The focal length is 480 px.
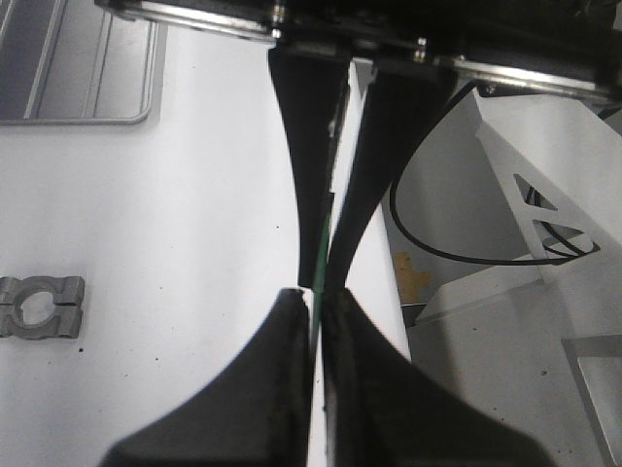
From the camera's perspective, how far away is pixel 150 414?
0.292 meters

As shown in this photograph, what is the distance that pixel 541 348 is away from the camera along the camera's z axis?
586 mm

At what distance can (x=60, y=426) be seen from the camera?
0.933ft

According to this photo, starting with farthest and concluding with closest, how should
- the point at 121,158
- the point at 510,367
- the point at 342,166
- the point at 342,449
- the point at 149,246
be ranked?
the point at 510,367 > the point at 342,166 > the point at 121,158 > the point at 149,246 > the point at 342,449

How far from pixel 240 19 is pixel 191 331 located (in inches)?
9.51

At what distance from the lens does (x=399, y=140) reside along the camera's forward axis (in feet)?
0.431

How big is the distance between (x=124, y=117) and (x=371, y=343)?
36.3 centimetres

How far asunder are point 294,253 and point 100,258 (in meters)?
0.137

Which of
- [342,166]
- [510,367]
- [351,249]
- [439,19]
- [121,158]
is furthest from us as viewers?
[510,367]

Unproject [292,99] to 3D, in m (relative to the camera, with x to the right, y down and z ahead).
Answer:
(-0.005, -0.030, 0.129)

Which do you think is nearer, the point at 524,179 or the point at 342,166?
the point at 342,166

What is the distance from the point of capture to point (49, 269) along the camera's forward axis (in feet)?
1.085

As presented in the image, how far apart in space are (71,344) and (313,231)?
0.783ft

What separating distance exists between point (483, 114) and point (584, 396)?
0.338 meters

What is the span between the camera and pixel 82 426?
11.25 inches

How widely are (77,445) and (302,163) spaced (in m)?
0.248

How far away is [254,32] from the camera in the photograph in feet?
0.411

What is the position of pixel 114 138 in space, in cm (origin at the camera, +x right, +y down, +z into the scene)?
(-16.0, -5.9, 38.8)

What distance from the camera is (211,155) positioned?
38.9cm

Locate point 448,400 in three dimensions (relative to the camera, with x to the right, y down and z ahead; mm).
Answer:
(20, 28, 70)

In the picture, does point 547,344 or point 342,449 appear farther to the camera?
point 547,344

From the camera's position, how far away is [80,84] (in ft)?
1.341

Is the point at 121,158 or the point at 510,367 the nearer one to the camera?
the point at 121,158
